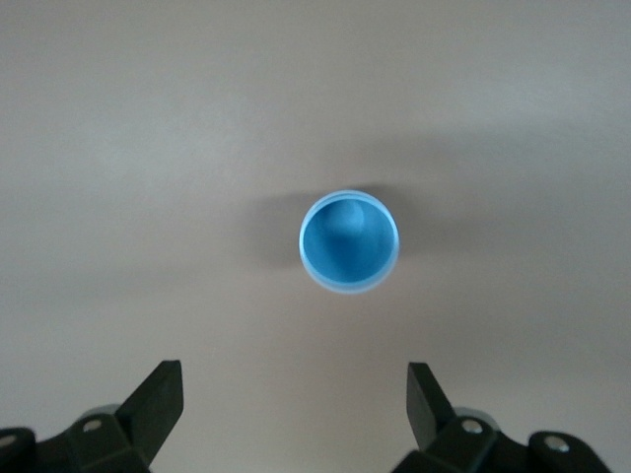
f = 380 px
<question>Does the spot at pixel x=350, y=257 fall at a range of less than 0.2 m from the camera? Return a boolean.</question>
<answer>false</answer>
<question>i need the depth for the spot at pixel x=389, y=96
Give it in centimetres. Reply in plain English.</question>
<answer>The distance between the lens and the spot at pixel x=389, y=96 is 36.4 cm.</answer>
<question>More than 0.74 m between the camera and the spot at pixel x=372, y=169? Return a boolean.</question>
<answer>false</answer>
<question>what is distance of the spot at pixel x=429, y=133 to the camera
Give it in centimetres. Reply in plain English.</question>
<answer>In this image, the depth of the spot at pixel x=429, y=133 is roughly 37.2 cm.</answer>
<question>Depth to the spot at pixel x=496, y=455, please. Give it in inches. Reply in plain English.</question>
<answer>In camera coordinates, the spot at pixel x=496, y=455 has a depth of 3.8 in.</answer>
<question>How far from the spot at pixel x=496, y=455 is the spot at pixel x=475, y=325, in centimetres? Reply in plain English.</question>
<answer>The straight-line distance between the spot at pixel x=475, y=325 and the spot at pixel x=496, y=455 is 34.8 cm.</answer>
